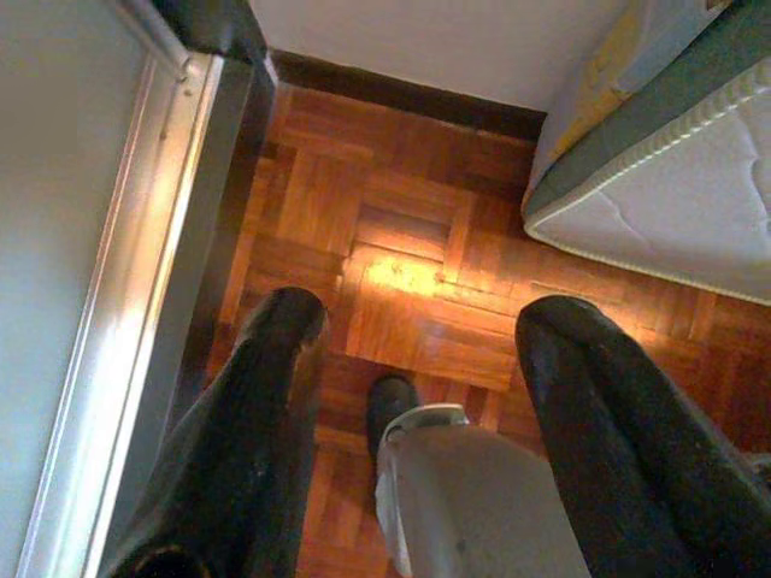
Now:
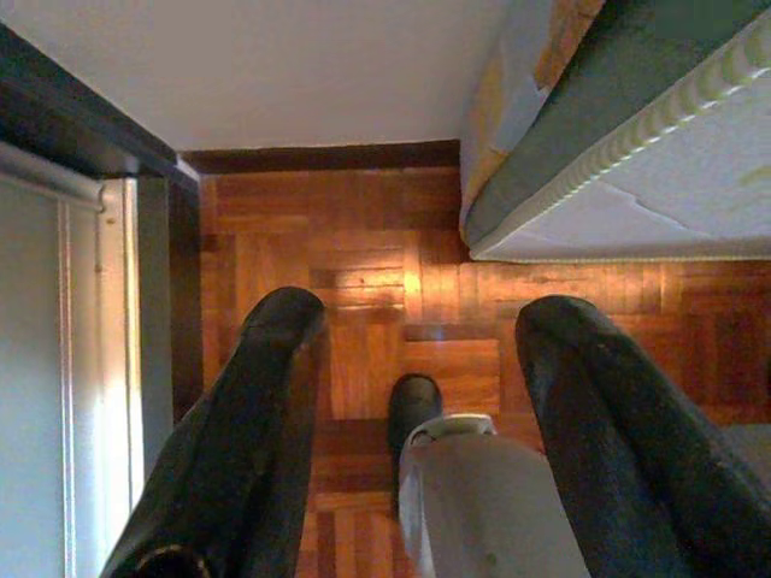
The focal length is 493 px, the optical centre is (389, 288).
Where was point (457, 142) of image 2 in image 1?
[543, 115]
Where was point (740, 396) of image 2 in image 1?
[739, 438]
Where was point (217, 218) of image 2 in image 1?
[284, 128]
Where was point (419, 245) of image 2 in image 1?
[473, 208]
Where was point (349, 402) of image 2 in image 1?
[364, 342]
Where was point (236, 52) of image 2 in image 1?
out of view
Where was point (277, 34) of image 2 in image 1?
out of view
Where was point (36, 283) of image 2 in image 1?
[108, 126]
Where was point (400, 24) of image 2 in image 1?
out of view
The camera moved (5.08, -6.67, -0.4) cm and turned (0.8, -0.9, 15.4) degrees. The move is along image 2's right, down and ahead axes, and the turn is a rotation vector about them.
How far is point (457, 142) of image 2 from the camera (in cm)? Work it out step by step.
Same point in image 1: (543, 115)
Lens distortion: small
Corrected for the turn = (543, 115) rotated by (-0.8, 0.9, -15.4) degrees = (500, 86)
Disparity in y = 86 - 142 = -56 px
Pixels from centre = 86 - 288 = -202 px
Depth = (focal length * move down - pixels from centre * move ahead) / disparity = (493 * (-6.67) - (-202) * (-0.4)) / (-56) = (-3288.31 - 80.8) / (-56) = -3369.11 / (-56) = 60.2 cm
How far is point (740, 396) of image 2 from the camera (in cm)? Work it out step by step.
Same point in image 1: (739, 438)
Lens distortion: small
Corrected for the turn = (739, 438) rotated by (-0.8, 0.9, -15.4) degrees = (781, 346)
Disparity in y = 346 - 396 = -50 px
Pixels from centre = 346 - 288 = 58 px
Depth = (focal length * move down - pixels from centre * move ahead) / disparity = (493 * (-6.67) - 58 * (-0.4)) / (-50) = (-3288.31 - (-23.2)) / (-50) = -3265.11 / (-50) = 65.3 cm
